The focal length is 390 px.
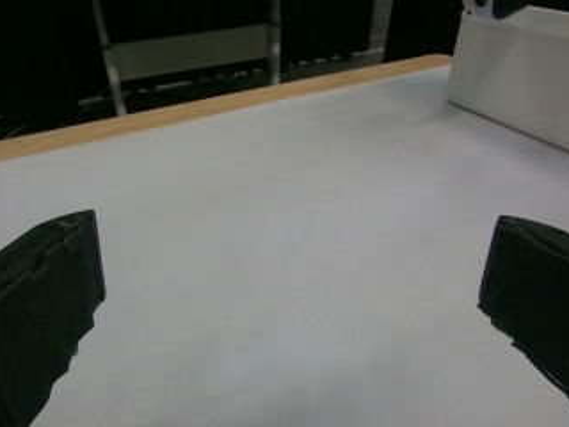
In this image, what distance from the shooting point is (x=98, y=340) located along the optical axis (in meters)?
0.20

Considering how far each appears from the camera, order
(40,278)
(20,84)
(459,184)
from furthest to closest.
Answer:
1. (20,84)
2. (459,184)
3. (40,278)

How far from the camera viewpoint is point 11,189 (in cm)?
30.8

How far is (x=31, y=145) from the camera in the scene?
0.41 meters

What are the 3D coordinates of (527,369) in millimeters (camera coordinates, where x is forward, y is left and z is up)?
(201, -121, -78)

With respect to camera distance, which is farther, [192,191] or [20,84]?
[20,84]

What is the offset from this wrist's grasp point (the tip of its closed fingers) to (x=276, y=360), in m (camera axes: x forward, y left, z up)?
(0.084, 0.005, -0.068)

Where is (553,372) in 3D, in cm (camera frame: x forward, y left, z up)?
(7.6, -5.1, -3.0)

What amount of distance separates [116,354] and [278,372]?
0.09m

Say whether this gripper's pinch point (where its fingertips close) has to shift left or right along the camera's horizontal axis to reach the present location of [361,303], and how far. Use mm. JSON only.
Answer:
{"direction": "right", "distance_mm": 44}

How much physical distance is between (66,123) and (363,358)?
5.772 ft

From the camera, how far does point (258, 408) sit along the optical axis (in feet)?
0.58

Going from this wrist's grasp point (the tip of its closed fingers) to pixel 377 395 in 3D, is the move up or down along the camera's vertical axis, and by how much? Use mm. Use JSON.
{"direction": "down", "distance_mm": 79}

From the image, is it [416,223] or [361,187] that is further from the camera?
[361,187]

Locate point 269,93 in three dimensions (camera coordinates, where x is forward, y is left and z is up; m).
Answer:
(0.541, 0.022, 0.168)

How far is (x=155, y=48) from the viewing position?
62.73 inches

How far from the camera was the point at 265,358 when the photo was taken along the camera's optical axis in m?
0.20

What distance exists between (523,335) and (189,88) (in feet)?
7.52

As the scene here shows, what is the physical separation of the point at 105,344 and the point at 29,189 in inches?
7.31

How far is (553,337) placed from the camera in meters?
0.08

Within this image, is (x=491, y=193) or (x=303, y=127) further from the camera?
(x=303, y=127)

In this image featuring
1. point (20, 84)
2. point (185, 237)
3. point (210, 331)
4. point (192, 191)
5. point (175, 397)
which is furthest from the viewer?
point (20, 84)

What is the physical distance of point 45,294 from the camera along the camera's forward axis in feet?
0.22

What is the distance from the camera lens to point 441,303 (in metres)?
0.23

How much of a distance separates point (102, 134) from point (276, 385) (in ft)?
1.21

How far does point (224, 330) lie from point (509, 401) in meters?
0.14

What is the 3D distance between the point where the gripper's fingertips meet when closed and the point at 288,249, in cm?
14.9
